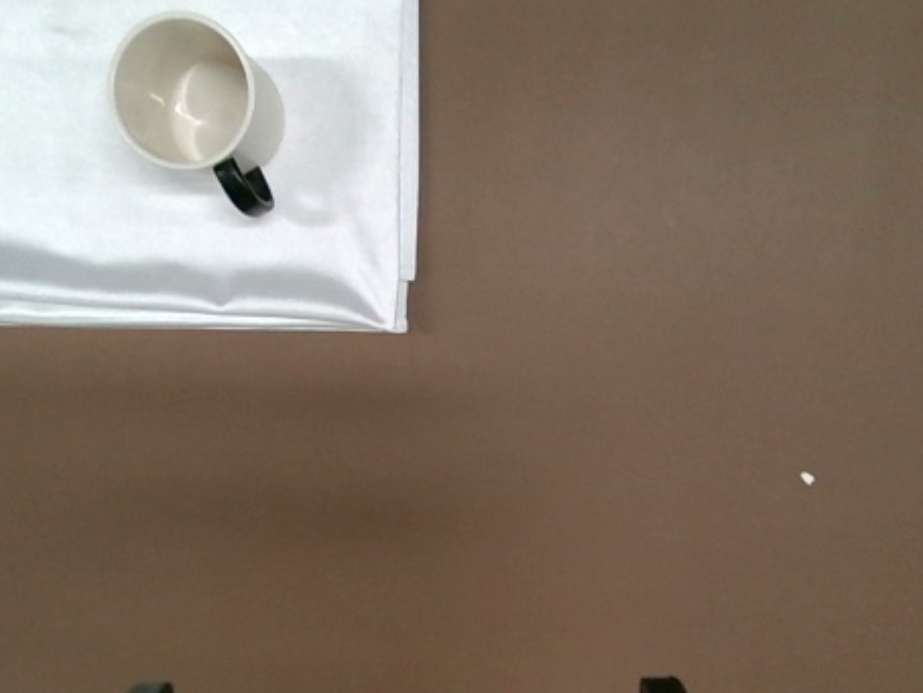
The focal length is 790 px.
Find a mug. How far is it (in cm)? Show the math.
Position in the image: (198, 106)
Endpoints: (172, 167), (240, 47)
Size in the image = sqrt((240 - 172)^2 + (167 - 47)^2) = 138 px
Physical size: about 9.5 cm
Depth = focal length * physical size / size in the image = 790 * 9.5 / 138 = 54.4 cm
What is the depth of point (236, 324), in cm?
58.6
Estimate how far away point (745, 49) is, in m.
0.543
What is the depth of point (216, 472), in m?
0.611
